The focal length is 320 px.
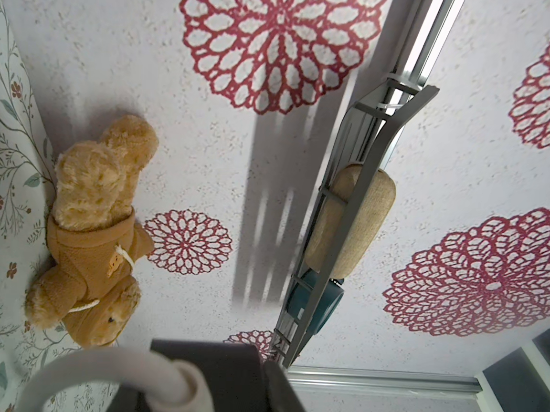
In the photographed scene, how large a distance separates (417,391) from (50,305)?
982mm

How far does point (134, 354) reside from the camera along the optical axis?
0.063 meters

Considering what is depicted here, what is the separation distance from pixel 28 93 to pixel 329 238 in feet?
1.198

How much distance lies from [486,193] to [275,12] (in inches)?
15.70

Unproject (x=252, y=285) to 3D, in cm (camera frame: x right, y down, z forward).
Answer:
(-5.2, 15.3, 66.4)

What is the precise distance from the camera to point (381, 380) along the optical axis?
0.961 m

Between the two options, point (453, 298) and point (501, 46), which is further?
point (453, 298)

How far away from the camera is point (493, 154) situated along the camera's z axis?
0.487m

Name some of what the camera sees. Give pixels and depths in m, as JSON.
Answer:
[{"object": "white sleeve", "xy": [182, 411], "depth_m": 0.064}]

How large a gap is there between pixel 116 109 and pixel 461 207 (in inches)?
20.45

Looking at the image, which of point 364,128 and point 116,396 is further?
point 364,128

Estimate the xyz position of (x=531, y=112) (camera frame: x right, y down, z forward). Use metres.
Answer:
(0.297, -0.105, 0.447)

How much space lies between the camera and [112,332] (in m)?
0.413

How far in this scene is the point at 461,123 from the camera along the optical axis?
449 millimetres

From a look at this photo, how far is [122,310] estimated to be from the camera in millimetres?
402

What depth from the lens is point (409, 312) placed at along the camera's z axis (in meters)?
0.759

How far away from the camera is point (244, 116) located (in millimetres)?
410

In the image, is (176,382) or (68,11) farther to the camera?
(68,11)
